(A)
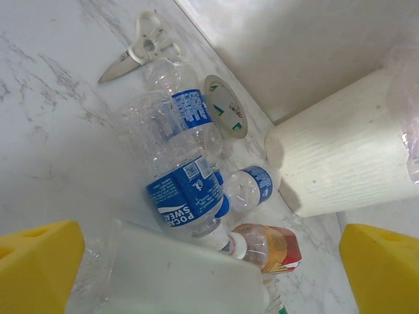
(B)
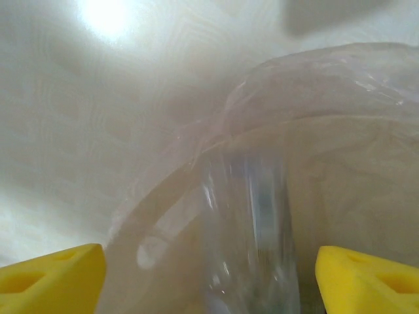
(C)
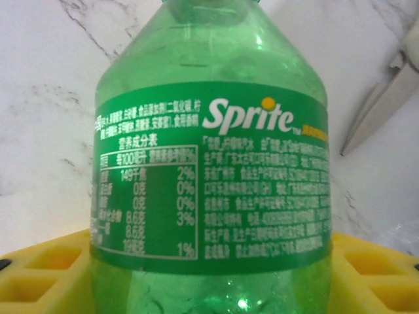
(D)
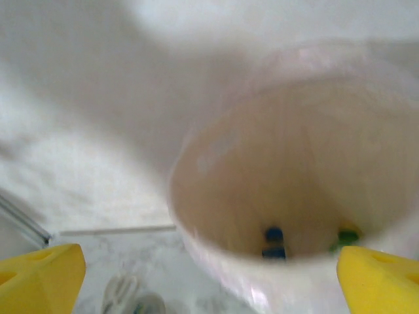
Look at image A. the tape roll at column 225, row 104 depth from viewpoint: 41cm
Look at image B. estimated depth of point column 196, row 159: 22cm
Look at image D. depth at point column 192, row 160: 34cm
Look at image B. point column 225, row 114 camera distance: 21cm
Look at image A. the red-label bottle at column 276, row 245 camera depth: 30cm
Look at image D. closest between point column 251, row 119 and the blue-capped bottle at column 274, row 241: point column 251, row 119
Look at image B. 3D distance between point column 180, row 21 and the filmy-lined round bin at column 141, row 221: 14cm
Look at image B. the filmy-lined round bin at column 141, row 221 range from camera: 19cm
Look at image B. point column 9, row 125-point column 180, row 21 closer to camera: point column 180, row 21
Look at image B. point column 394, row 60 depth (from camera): 17cm
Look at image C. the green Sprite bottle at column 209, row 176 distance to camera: 6cm
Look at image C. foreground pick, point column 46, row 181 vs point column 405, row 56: point column 46, row 181
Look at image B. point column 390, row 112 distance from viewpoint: 17cm
